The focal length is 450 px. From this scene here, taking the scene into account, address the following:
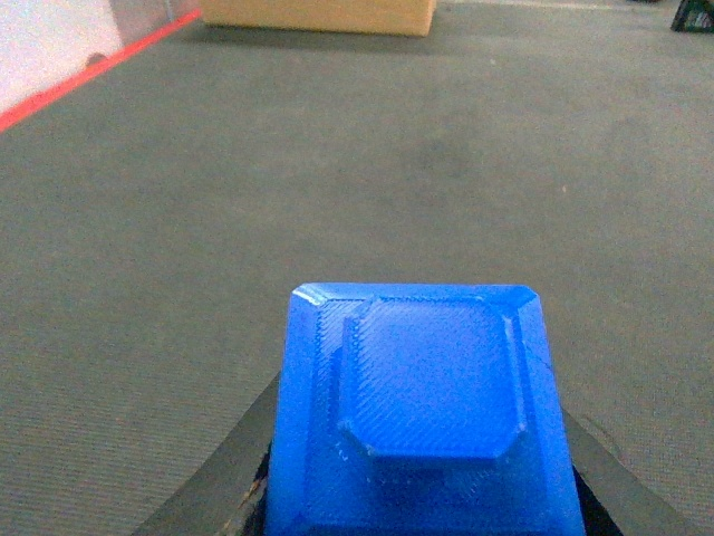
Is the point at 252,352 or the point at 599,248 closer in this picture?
the point at 252,352

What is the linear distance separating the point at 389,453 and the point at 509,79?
29.81 inches

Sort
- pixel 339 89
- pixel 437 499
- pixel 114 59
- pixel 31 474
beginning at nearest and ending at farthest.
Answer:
pixel 437 499 → pixel 31 474 → pixel 339 89 → pixel 114 59

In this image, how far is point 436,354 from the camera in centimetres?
6.6

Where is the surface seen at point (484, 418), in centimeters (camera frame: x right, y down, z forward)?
(1.6, 1.9, 6.3)

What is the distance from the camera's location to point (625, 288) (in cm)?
34.3

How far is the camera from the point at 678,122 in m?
0.587

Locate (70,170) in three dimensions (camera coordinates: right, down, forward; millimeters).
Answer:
(-316, -116, 476)

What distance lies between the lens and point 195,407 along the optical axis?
0.867 feet

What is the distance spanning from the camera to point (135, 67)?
73.5 cm

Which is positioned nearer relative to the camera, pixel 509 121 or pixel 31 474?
pixel 31 474

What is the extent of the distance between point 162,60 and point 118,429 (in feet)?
2.345

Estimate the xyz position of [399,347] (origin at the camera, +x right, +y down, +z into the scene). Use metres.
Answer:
(0.005, 0.010, 0.067)

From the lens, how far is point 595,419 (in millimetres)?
259

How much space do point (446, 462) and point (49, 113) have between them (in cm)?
72.0

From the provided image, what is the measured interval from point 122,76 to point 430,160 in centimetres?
53.0

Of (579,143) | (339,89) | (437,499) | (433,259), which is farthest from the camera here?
(339,89)

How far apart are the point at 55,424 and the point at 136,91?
0.560 metres

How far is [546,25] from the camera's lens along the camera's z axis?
0.967 meters

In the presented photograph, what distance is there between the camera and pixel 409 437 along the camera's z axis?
61mm

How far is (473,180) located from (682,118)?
13.88 inches

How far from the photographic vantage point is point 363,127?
0.561 m

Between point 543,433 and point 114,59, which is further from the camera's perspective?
point 114,59
